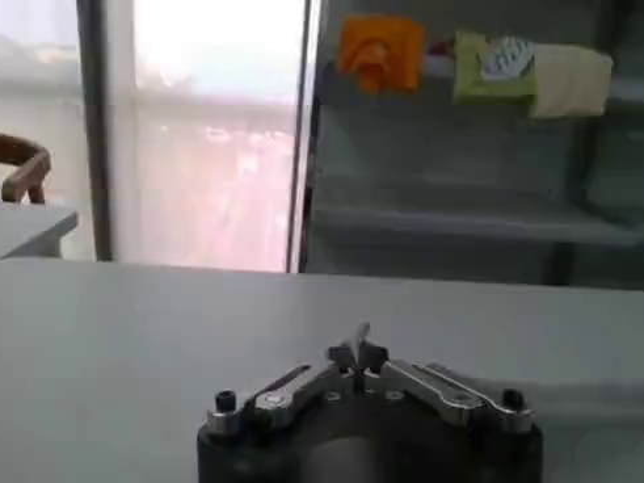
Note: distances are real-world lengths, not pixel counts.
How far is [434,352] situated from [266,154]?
127.5 centimetres

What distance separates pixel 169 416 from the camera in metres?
0.272

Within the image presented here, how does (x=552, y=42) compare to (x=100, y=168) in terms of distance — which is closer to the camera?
(x=552, y=42)

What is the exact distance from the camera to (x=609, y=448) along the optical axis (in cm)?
28.0

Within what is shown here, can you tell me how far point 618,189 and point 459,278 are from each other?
56.5 cm

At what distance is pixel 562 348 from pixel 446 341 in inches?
4.41

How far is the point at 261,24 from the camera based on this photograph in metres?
1.411

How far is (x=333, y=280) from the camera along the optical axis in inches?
19.36

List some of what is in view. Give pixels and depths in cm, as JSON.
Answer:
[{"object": "shirt", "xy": [572, 83], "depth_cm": 98.5}]

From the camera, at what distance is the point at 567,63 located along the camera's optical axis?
3.201 ft

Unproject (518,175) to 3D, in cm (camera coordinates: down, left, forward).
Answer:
(-22.1, -65.8, 143.5)

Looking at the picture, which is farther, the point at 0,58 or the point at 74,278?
the point at 0,58

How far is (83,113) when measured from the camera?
148.4 cm

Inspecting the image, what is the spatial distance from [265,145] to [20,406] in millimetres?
1335

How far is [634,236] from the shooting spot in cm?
112.8

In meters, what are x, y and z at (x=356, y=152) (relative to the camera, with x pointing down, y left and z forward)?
(-0.277, -0.107, 1.361)

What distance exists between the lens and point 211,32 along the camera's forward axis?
1417mm
